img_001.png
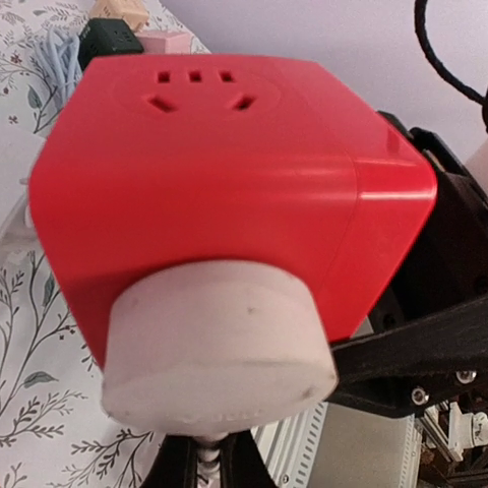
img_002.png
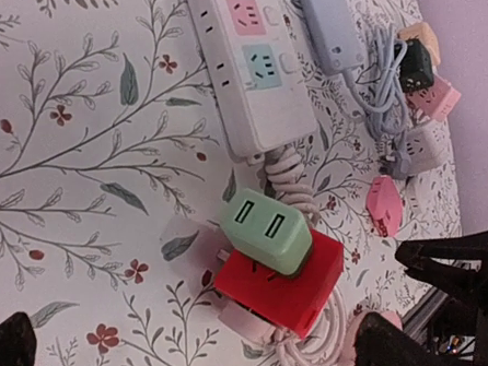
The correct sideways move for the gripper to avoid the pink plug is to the left.
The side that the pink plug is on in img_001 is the left.
